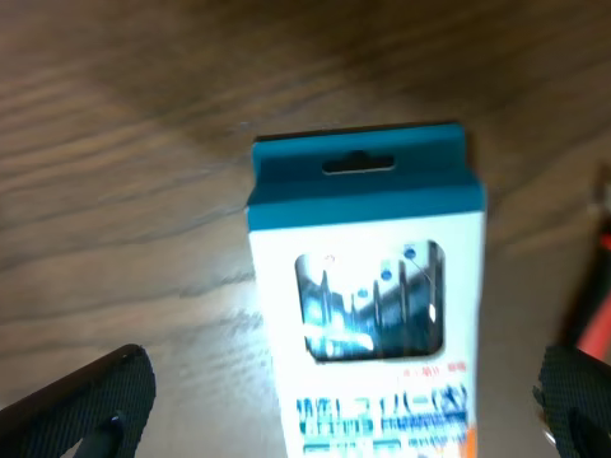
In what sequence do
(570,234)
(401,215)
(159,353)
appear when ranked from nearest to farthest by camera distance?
(401,215), (570,234), (159,353)

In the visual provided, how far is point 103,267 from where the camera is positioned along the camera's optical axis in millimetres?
165

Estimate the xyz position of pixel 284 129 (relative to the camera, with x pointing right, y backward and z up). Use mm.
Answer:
(-7, -145, 35)

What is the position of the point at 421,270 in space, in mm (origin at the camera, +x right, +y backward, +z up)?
(40, -137, -14)

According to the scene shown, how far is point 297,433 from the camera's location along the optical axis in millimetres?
159

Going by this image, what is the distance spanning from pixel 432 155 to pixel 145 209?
10.5cm

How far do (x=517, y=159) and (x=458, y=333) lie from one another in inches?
2.59

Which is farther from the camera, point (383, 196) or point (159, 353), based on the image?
point (159, 353)

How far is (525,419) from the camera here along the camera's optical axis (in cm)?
17.9

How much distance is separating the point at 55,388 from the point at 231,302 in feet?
0.308

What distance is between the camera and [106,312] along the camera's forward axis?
0.171m

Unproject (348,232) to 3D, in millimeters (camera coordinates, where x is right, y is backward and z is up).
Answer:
(14, -130, -1)

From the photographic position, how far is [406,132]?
0.141 m

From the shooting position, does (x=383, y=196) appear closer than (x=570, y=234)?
Yes

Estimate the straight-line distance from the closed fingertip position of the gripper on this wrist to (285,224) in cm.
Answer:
5.3

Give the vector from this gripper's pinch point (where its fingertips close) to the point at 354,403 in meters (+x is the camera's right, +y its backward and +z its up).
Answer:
(0.011, -0.057, -0.030)

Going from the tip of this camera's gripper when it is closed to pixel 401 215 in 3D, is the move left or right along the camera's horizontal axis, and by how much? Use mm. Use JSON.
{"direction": "right", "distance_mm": 23}

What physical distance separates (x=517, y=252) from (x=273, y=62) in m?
0.114

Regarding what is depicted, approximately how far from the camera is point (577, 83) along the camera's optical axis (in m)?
0.133

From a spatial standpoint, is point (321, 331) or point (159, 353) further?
point (159, 353)

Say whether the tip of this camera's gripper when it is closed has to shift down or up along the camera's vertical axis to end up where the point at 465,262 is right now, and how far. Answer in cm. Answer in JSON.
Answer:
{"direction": "up", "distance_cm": 2.3}

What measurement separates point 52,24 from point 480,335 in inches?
7.52

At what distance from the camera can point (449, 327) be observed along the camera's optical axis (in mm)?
139

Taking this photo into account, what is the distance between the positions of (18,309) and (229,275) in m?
0.086

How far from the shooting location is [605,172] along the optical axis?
0.466ft

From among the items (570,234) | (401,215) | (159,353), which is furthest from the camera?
(159,353)

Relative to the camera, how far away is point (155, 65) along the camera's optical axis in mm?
141
